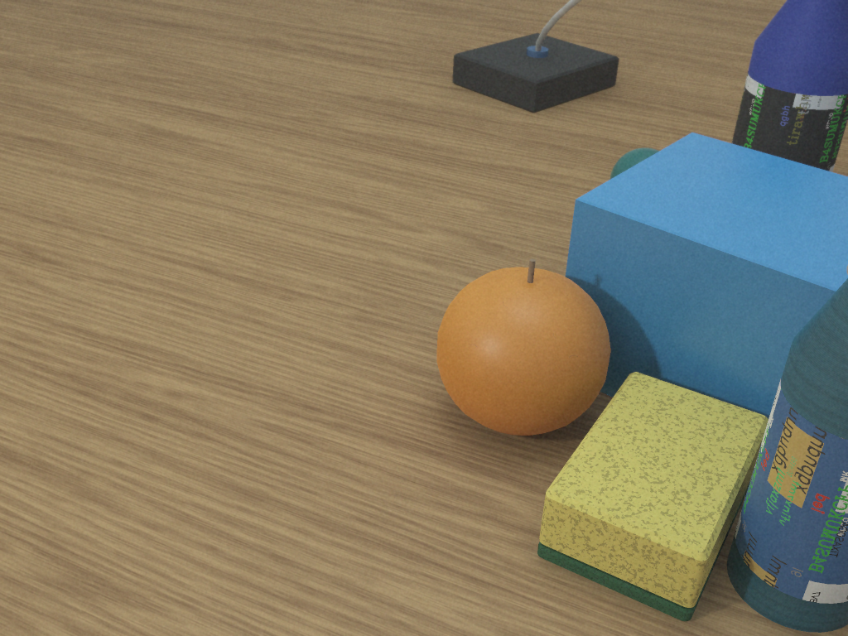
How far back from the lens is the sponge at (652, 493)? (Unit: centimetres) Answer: 33.1 centimeters
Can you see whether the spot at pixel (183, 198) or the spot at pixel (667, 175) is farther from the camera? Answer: the spot at pixel (183, 198)
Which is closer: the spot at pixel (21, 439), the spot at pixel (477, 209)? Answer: the spot at pixel (21, 439)
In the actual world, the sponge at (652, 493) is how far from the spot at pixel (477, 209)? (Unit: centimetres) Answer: 30.1 centimeters
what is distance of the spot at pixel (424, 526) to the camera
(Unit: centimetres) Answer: 35.9 centimeters
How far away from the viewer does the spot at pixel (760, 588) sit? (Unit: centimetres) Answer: 32.4 centimeters
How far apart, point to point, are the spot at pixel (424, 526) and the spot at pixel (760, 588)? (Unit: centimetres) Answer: 12.4 centimeters
